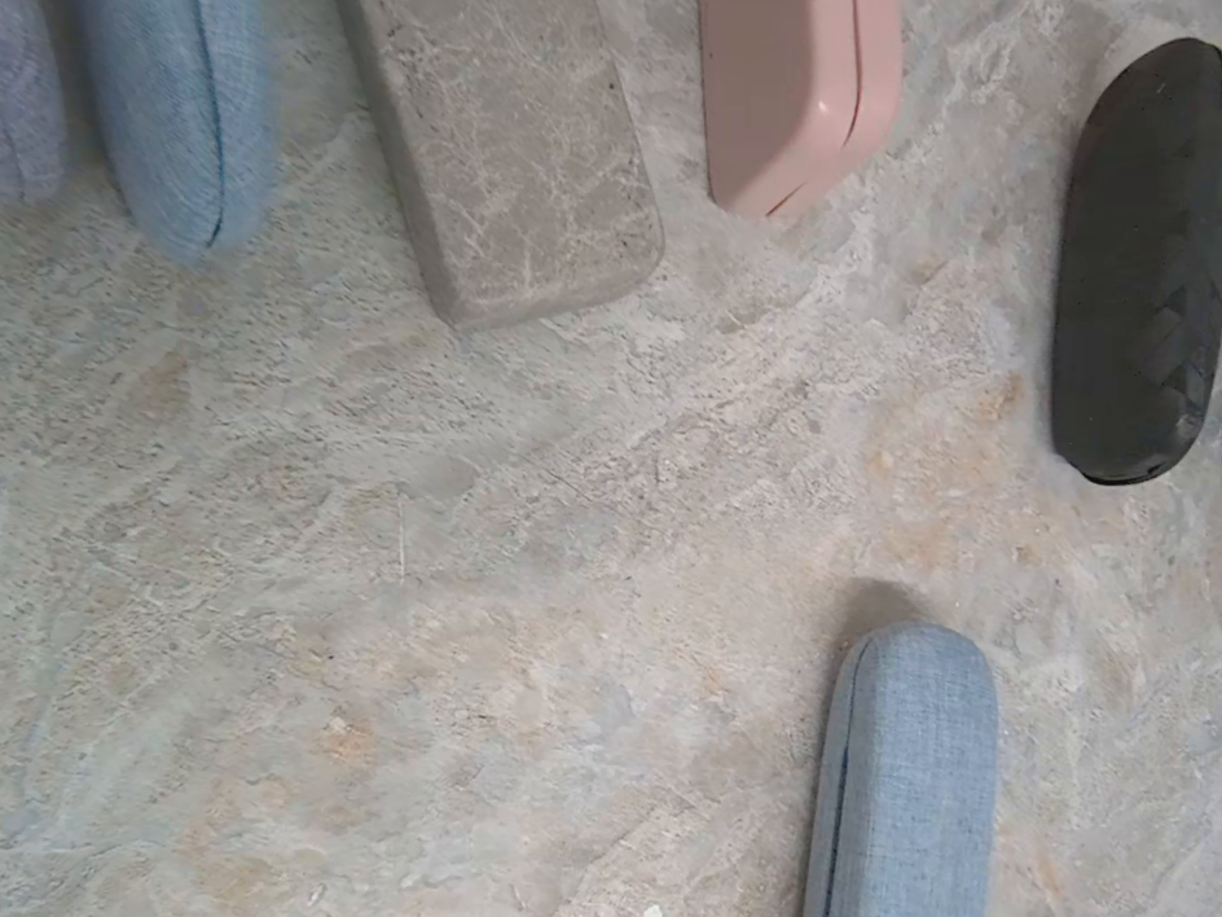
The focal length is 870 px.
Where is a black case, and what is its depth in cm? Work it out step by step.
Position in the image: (1156, 156)
Endpoints: (1122, 482), (1166, 44)
Apparent span = √((1166 - 1122)² + (482 - 44)²) = 440 px
Real span ≈ 16.0 cm
Depth = focal length × real span / apparent span = 870 × 16.0 / 440 = 31.6 cm
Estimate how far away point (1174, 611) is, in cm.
38.8
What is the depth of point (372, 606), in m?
0.24
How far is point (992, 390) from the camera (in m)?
0.35
